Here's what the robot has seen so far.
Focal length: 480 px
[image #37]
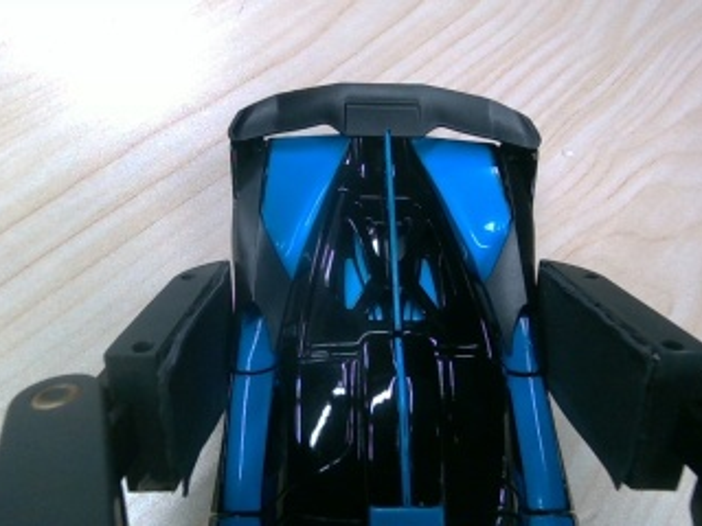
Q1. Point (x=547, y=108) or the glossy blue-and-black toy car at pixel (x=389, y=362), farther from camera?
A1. point (x=547, y=108)

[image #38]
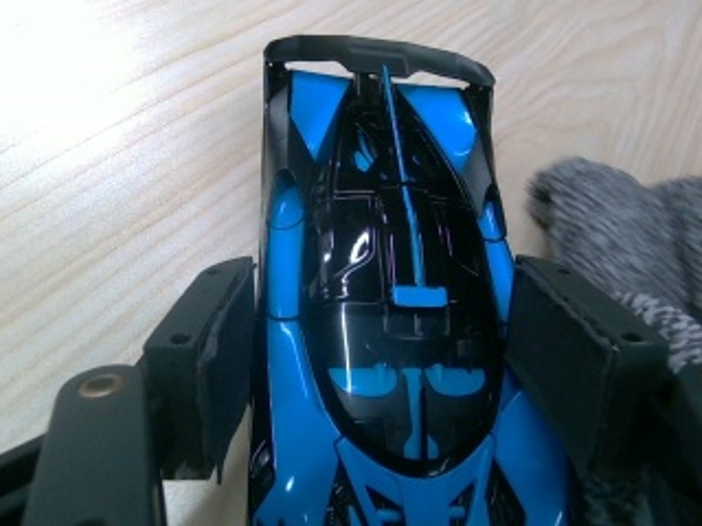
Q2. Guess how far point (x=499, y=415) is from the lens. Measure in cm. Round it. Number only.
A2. 9

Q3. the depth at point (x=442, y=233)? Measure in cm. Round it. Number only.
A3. 10

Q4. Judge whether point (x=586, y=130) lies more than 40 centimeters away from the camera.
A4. no

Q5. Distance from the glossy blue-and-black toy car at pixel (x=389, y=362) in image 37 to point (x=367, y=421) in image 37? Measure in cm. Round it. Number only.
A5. 1

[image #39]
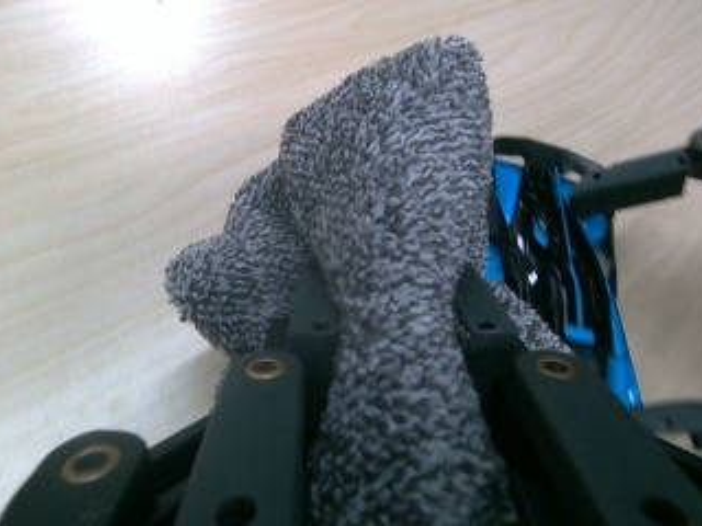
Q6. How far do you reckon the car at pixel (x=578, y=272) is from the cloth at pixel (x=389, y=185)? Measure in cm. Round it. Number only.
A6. 13

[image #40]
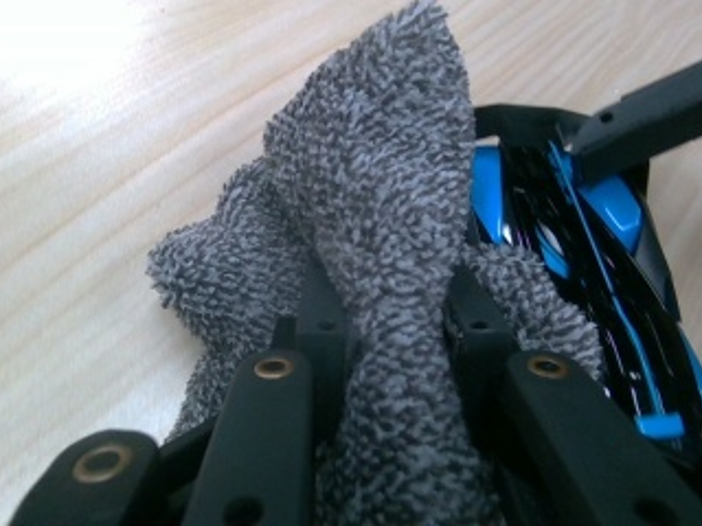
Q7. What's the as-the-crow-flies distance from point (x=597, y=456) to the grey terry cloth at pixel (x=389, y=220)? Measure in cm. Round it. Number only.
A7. 4

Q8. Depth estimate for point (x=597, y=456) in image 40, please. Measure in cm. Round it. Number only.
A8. 5

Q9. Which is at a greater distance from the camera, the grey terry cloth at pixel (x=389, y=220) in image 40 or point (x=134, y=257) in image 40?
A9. point (x=134, y=257) in image 40

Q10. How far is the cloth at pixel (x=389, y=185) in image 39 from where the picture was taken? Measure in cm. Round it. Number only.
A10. 8

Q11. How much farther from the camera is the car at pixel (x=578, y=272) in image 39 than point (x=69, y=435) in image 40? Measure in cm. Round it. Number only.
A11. 7

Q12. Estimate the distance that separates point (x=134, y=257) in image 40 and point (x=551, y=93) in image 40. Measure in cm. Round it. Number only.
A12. 17

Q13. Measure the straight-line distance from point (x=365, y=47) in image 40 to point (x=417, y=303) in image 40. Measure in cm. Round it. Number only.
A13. 5

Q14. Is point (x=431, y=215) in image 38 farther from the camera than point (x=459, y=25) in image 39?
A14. no

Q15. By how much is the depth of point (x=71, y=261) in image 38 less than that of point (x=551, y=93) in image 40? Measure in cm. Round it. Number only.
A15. 7

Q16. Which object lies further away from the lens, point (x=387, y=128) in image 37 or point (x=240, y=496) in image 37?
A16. point (x=387, y=128) in image 37

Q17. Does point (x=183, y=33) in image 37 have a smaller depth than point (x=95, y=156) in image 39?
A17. yes

